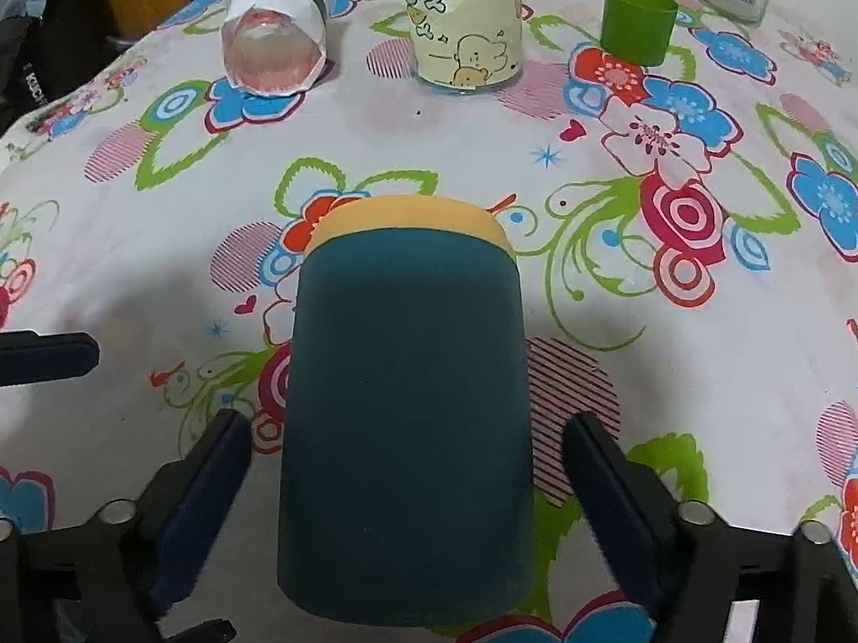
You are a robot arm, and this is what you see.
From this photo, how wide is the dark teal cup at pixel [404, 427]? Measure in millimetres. 59 millimetres
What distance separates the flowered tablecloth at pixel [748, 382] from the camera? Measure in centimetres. 14.2 centimetres
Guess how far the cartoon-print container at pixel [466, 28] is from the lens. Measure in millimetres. 203 millimetres
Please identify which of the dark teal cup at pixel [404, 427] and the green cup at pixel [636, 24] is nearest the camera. the dark teal cup
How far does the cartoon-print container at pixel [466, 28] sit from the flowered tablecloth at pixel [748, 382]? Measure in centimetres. 20.4 centimetres
